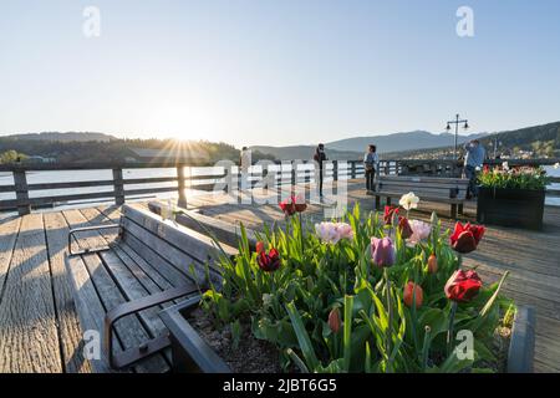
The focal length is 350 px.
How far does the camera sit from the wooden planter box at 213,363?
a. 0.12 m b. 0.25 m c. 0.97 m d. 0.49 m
c
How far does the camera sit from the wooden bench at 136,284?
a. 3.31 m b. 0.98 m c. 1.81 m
c
